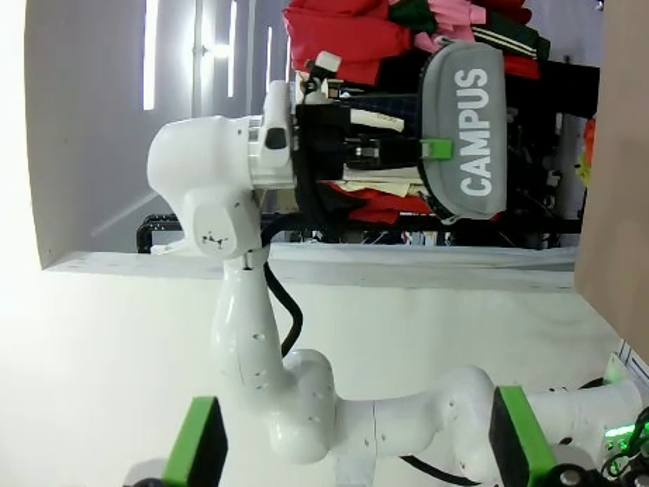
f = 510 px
### whats closer to the camera pixel (373, 254) or pixel (570, 121)
pixel (373, 254)

### Is pixel (13, 13) more than 4 m from where the picture was taken?
no

### So how far is pixel (373, 254) from pixel (269, 49)? (in m)
approx. 4.88 m

### So how far away from us is pixel (82, 13) in this picture? (in m)
approx. 2.05 m

### Distance from pixel (13, 13) to pixel (570, 121)? (in m)
approx. 2.80 m

### Is pixel (164, 10) farther from the camera than pixel (269, 49)?
no

### how far away is pixel (71, 178) from the camera in this shot
(in m)
approx. 2.16 m

